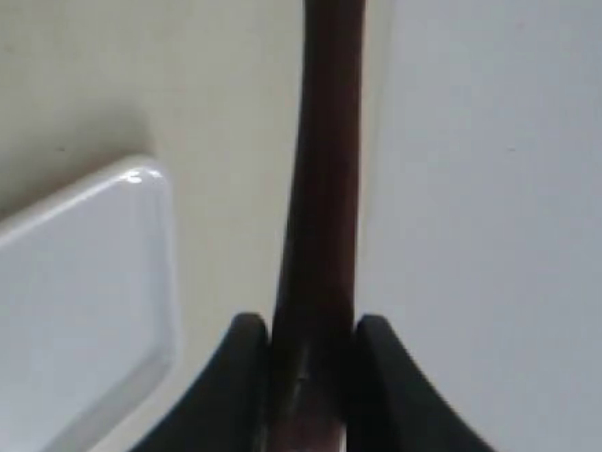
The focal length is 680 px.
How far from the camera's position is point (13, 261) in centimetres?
32.9

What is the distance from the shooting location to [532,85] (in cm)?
48.9

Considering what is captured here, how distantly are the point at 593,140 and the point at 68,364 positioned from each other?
0.38 m

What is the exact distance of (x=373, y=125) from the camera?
1.960 feet

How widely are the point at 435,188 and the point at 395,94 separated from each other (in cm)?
9.2

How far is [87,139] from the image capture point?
33.2 cm

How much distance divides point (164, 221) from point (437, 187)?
0.28 metres

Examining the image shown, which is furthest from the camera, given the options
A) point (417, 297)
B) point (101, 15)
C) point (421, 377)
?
point (417, 297)

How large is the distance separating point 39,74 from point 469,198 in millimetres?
385

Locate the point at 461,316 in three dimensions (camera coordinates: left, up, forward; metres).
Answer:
(-0.154, -0.087, 0.656)

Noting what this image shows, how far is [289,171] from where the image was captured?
0.51 m

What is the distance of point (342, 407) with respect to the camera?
0.11m

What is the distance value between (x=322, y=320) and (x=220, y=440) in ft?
0.10

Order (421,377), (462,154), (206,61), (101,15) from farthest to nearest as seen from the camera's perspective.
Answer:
(462,154) → (206,61) → (101,15) → (421,377)

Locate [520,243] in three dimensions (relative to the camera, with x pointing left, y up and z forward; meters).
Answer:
(-0.184, -0.015, 0.567)

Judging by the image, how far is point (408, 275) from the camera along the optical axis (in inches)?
26.61

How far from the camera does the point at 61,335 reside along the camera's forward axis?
1.247 feet

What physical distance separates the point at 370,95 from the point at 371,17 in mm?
76

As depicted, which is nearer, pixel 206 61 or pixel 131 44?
pixel 131 44

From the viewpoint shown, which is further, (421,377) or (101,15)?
(101,15)

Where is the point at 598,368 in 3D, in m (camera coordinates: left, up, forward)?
(-0.252, -0.121, 0.582)

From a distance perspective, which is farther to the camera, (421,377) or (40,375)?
(40,375)

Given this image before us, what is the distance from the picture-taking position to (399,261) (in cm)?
67.5
